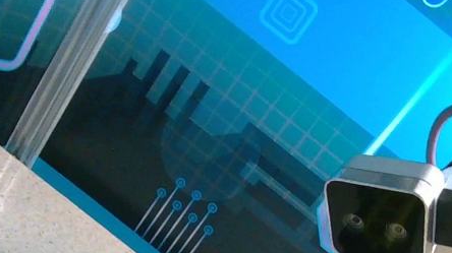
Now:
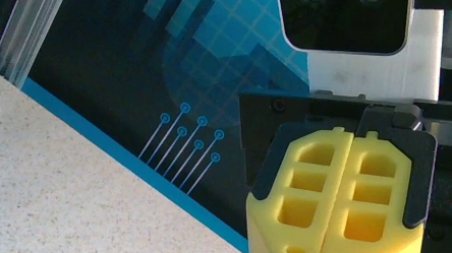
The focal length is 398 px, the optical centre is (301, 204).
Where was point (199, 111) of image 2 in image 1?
[193, 185]
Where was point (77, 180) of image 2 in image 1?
[68, 250]
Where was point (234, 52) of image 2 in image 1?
[227, 130]
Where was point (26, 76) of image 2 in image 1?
[37, 156]
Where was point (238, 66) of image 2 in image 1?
[231, 143]
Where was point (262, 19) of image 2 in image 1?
[252, 101]
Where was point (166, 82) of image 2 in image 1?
[163, 159]
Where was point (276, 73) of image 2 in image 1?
[266, 149]
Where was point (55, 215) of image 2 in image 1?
out of view
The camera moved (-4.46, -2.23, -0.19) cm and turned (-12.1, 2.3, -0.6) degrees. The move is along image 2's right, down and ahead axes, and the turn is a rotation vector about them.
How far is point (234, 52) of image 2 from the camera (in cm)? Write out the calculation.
Match in image 1: (227, 130)
Lens distortion: small
With the camera's turn undone = (227, 130) rotated by (12.1, -2.3, 0.6) degrees = (206, 36)
Parallax in x = 206 - 234 = -28 px
Pixels from centre = 206 - 301 = -95 px
Depth = (focal length * move right - pixels from centre * move ahead) / parallax = (398 * (-4.46) - (-95) * (-0.19)) / (-28) = (-1775.08 - 18.05) / (-28) = -1793.13 / (-28) = 64.0 cm
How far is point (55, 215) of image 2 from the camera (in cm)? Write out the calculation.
Match in image 1: out of view, so can't triangulate
Estimated depth: about 50.0 cm
